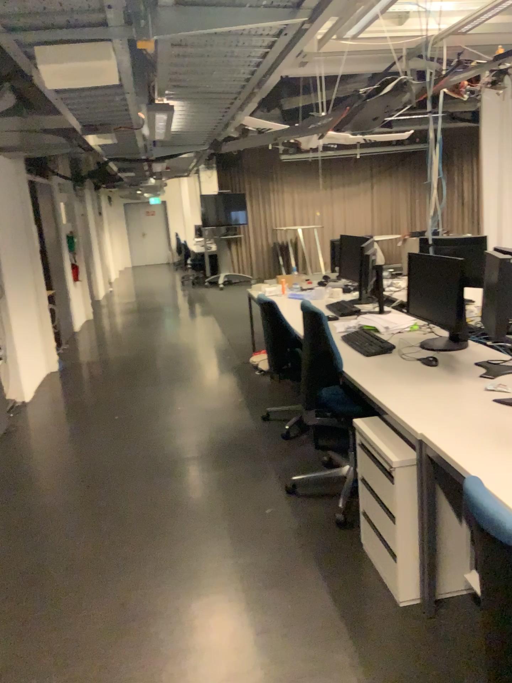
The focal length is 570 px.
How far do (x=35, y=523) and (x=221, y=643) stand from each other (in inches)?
55.3

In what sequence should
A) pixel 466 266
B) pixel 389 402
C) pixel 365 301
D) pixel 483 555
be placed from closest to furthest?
pixel 483 555, pixel 389 402, pixel 466 266, pixel 365 301

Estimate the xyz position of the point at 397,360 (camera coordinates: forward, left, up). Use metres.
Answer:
(2.88, -0.72, -0.13)

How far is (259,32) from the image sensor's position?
2049mm

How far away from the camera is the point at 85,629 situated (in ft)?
7.21

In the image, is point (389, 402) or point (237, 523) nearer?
point (389, 402)

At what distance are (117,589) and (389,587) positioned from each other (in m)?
1.13

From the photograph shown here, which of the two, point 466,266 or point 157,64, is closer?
point 157,64

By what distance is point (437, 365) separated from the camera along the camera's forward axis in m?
2.76

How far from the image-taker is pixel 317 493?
299 centimetres

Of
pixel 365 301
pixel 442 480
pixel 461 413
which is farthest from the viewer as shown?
pixel 365 301

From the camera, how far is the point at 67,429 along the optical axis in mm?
4309

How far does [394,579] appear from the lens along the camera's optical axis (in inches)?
87.8

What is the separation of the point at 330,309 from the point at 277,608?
2421 millimetres

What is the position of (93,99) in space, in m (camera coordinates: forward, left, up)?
(2.76, 0.78, 1.14)

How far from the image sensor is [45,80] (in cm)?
204

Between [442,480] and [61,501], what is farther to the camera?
[61,501]

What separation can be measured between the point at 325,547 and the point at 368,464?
0.52 m

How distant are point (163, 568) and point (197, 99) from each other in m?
2.45

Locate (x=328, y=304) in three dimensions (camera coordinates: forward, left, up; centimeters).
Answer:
(447, -57, 23)

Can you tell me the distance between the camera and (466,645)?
1955mm

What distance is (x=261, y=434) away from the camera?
3.95m

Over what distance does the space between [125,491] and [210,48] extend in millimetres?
2351
